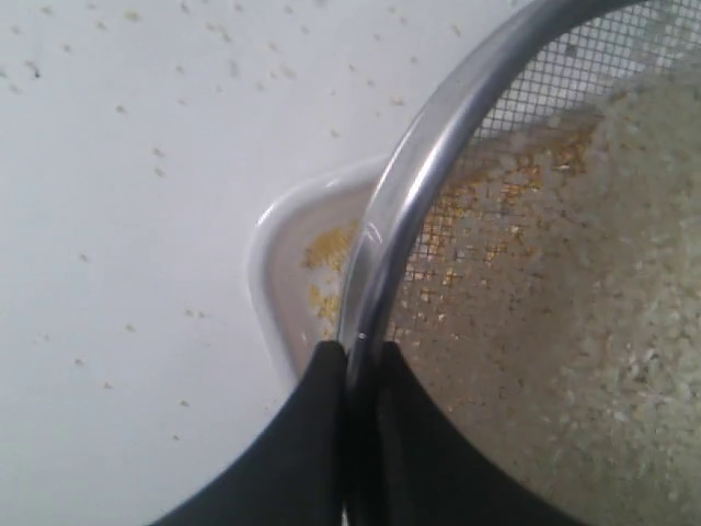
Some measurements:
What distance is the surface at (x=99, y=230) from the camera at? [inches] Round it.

6 inches.

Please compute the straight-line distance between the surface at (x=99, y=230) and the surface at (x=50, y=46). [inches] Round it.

2 inches.

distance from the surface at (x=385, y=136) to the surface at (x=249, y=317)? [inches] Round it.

3 inches.

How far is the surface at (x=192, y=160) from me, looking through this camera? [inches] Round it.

6 inches.

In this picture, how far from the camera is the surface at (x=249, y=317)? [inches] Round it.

7 inches.

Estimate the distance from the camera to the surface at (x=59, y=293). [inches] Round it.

6 inches.

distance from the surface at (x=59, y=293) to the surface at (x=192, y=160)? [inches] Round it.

2 inches.

